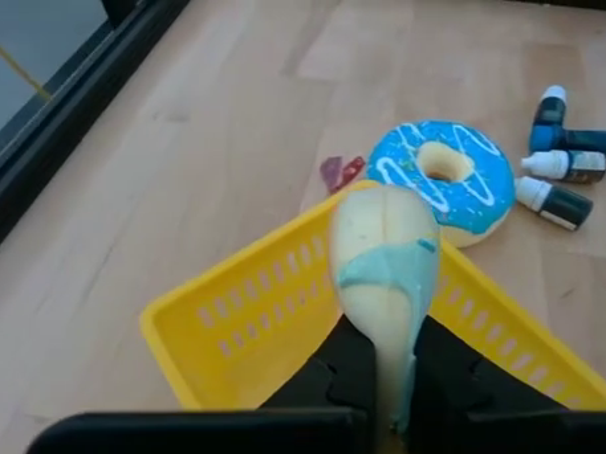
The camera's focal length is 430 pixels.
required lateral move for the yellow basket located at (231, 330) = left
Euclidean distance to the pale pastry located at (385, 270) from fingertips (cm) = 2.7
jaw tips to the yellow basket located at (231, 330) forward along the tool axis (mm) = 61
